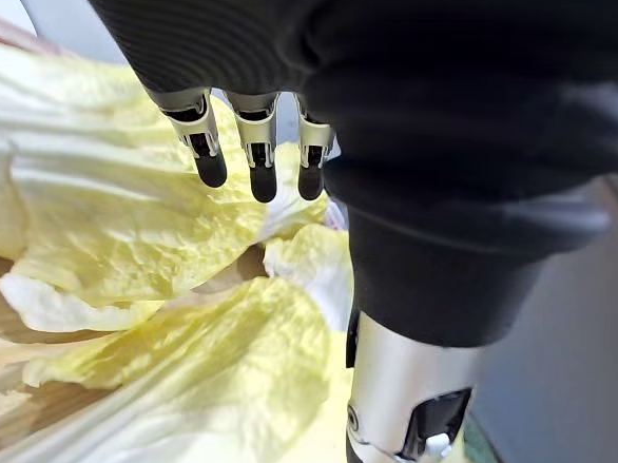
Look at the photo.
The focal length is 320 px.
**Am I right that the spot at x=430, y=408 is closer to the camera than the spot at x=506, y=3, or not?**
no

**Compute the norm of the vector from the spot at x=605, y=2 to the spot at x=465, y=239. Measure in centimetres. Round it.**
~3 cm

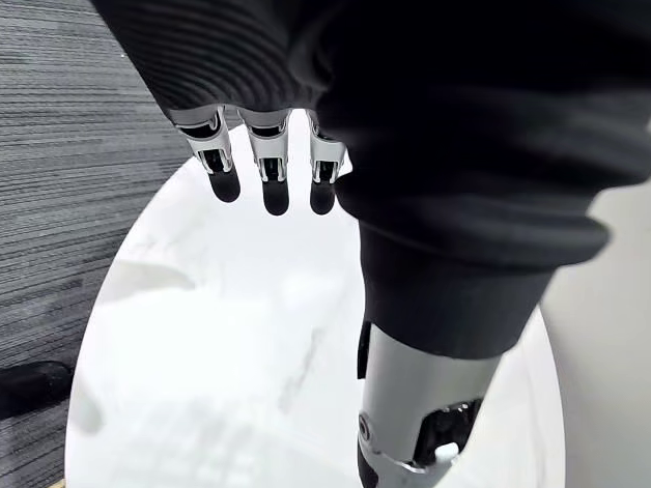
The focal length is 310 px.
**Am I right that the spot at x=589, y=382 is closer to the camera than the spot at x=425, y=332, or not?**
no

**Compute the norm of the vector from the spot at x=589, y=382 to the spot at x=170, y=96. Measure in centimetres. Round it.**
~63 cm

